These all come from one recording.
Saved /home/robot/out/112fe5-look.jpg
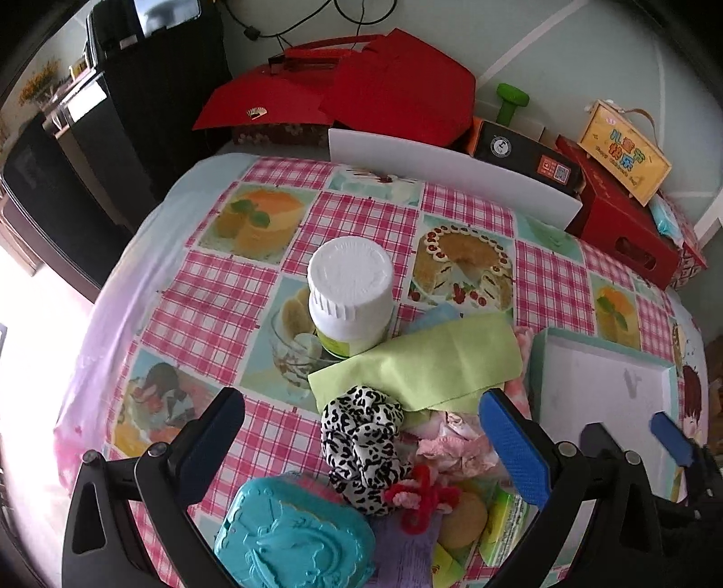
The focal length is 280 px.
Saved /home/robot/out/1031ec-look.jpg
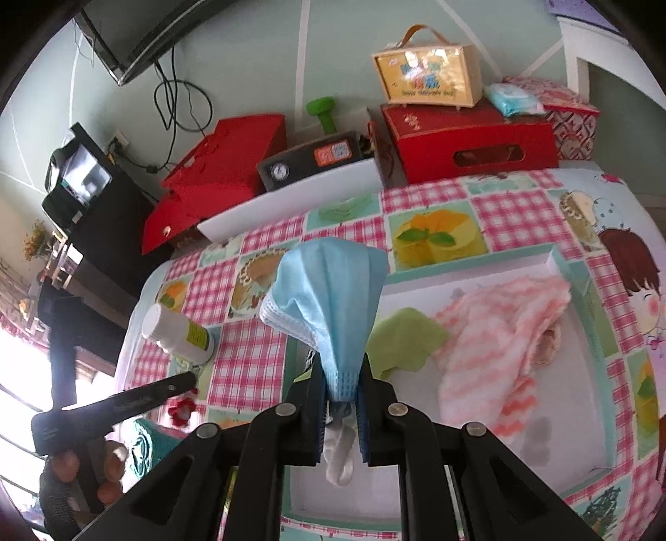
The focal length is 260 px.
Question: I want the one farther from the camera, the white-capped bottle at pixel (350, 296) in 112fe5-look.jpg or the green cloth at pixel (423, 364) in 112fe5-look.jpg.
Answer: The green cloth.

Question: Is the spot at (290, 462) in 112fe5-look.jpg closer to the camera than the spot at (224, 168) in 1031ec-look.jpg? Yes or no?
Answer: Yes.

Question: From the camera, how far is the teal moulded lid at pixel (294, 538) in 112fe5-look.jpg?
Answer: 10.3 centimetres.

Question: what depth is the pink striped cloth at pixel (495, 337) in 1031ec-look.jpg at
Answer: 16.2 centimetres.

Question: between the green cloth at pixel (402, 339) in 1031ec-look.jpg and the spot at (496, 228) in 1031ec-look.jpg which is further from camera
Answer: The spot at (496, 228) in 1031ec-look.jpg.

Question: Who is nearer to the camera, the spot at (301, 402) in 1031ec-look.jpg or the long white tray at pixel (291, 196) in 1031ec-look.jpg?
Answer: The spot at (301, 402) in 1031ec-look.jpg.

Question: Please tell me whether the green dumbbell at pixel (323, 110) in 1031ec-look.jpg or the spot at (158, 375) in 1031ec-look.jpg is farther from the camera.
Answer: The green dumbbell at pixel (323, 110) in 1031ec-look.jpg.

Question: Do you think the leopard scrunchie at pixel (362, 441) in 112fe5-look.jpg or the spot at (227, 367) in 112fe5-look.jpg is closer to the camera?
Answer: The leopard scrunchie at pixel (362, 441) in 112fe5-look.jpg.

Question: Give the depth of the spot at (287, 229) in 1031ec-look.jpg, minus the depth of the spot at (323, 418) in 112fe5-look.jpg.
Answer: 21.3 centimetres.

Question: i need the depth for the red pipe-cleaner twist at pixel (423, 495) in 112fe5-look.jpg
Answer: 14.3 centimetres.

